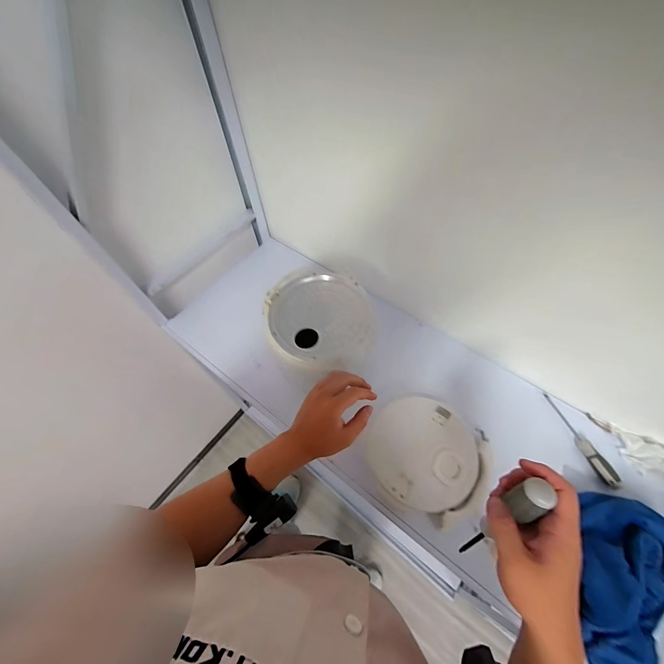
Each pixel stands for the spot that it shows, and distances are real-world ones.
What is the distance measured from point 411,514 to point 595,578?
10.68 inches

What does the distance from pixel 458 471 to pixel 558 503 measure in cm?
28.5

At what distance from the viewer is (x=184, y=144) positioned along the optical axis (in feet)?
2.024

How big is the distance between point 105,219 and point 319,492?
1.355 metres

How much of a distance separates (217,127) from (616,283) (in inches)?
35.55

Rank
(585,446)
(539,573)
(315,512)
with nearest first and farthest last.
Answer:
1. (539,573)
2. (585,446)
3. (315,512)

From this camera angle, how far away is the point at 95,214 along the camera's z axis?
1.710 feet

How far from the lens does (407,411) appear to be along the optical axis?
59.6 cm

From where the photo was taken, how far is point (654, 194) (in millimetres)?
564

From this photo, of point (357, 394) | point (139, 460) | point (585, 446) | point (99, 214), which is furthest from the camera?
point (139, 460)

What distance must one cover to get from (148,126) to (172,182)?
0.108 m

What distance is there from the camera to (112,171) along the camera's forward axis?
519 millimetres

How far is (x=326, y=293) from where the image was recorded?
0.564 metres

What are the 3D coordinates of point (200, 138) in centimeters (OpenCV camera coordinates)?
(-28.0, -41.2, 63.7)

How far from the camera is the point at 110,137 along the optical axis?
495 mm

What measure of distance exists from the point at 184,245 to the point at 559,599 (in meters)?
0.855

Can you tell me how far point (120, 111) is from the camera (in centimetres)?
49.2

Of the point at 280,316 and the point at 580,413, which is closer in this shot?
the point at 280,316

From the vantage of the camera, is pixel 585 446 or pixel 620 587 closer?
pixel 620 587

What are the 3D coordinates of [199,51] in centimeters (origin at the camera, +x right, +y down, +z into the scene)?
(-24.2, -51.3, 54.6)

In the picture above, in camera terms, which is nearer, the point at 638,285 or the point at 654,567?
the point at 654,567

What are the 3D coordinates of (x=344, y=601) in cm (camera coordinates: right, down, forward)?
(1.2, 25.6, 28.4)

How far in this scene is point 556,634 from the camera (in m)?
0.253
